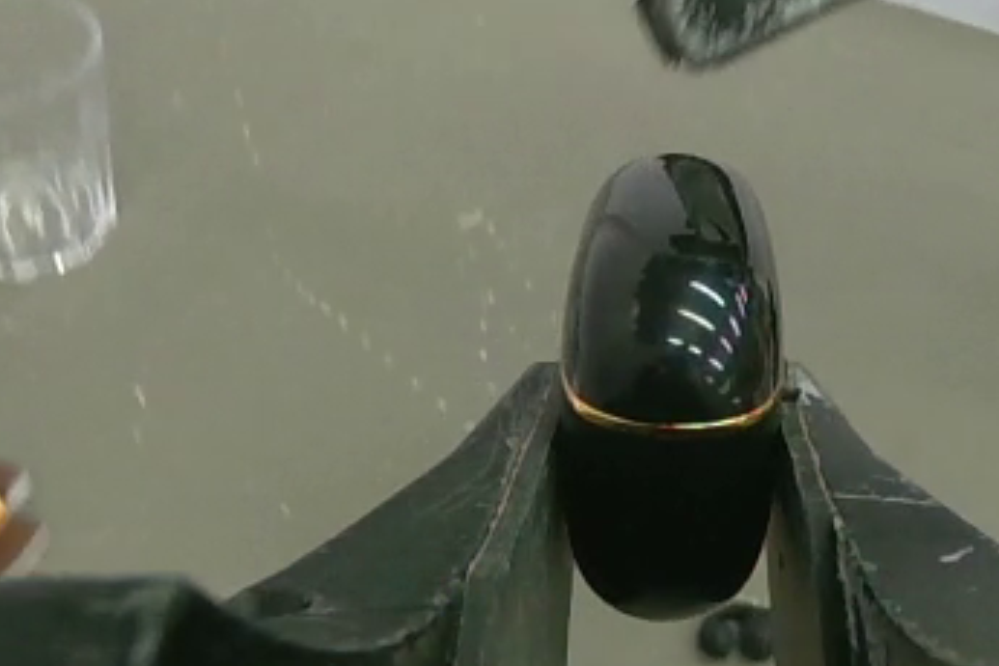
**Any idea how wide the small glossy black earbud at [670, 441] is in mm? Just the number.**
21

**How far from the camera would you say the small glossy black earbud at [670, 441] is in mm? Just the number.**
108

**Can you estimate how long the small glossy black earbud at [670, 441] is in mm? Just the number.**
52

